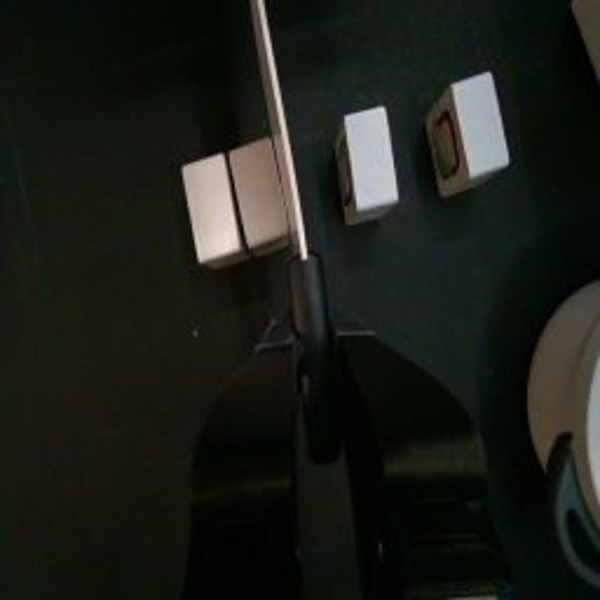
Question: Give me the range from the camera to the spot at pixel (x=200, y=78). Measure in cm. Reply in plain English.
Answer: The z-distance from the camera to the spot at pixel (x=200, y=78) is 25.2 cm.

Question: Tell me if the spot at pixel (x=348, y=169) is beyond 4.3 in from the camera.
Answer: Yes

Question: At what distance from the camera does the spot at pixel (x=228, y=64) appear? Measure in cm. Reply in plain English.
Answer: The z-distance from the camera to the spot at pixel (x=228, y=64) is 25.3 cm.

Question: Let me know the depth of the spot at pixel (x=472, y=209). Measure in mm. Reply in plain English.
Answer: From where the picture was taken, the spot at pixel (x=472, y=209) is about 248 mm away.

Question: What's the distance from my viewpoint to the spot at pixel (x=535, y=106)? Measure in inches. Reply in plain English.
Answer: The camera is separated from the spot at pixel (x=535, y=106) by 10.0 in.

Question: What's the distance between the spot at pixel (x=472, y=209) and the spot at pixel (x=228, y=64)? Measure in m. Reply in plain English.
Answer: distance from the spot at pixel (x=472, y=209) to the spot at pixel (x=228, y=64) is roughly 0.183 m

